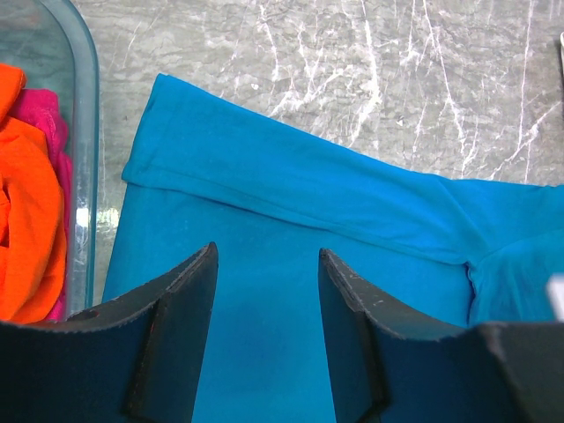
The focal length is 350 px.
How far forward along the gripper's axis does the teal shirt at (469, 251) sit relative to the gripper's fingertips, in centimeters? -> 14.9 cm along the approach axis.
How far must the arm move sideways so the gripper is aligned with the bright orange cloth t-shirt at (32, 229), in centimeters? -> 14.7 cm to the left, more or less.
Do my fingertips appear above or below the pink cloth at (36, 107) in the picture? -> In the picture, the fingertips are below the pink cloth at (36, 107).
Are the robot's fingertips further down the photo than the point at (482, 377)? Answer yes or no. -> No.
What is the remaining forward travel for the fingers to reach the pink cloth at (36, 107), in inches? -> 5.5 in.
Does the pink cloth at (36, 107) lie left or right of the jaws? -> left
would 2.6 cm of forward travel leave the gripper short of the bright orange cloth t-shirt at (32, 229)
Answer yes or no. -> Yes.
